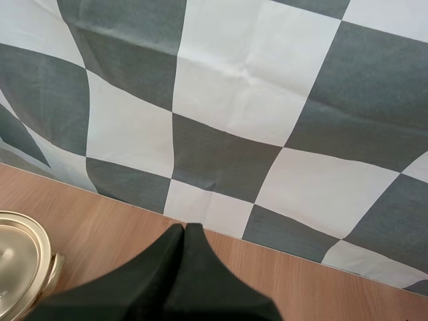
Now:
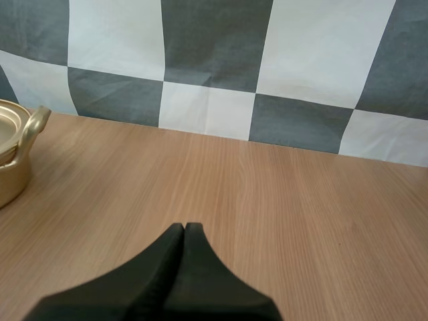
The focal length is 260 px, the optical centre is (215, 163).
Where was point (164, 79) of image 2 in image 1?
[172, 177]
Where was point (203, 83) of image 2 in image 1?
[207, 187]
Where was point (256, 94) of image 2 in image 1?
[254, 205]
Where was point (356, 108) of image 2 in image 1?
[343, 239]
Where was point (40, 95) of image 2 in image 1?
[62, 164]
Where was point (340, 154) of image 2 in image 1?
[323, 264]
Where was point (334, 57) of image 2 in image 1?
[329, 202]
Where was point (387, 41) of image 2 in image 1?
[381, 205]
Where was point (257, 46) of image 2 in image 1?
[259, 176]
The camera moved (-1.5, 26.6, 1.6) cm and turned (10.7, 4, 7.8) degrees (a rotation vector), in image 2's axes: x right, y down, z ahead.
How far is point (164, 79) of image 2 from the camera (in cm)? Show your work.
Same point in image 1: (172, 177)
Lens distortion: small
Corrected for the turn = (172, 177) rotated by (-10.7, -4, -7.8) degrees = (157, 235)
Shift in y = 235 − 79 = 156 px
Pixels from centre = 235 − 163 = 72 px
Depth = (focal length × move down − pixels from centre × move ahead) / shift = (260 × 26.6 − 72 × 1.6) / 156 = (6916 − 115.2) / 156 = 6800.8 / 156 = 43.6 cm
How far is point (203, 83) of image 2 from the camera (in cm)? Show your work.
Same point in image 1: (207, 187)
Lens distortion: small
Corrected for the turn = (207, 187) rotated by (-10.7, -4, -7.8) degrees = (195, 240)
Shift in y = 240 − 83 = 157 px
Pixels from centre = 240 − 163 = 77 px
Depth = (focal length × move down − pixels from centre × move ahead) / shift = (260 × 26.6 − 77 × 1.6) / 157 = (6916 − 123.2) / 157 = 6792.8 / 157 = 43.3 cm
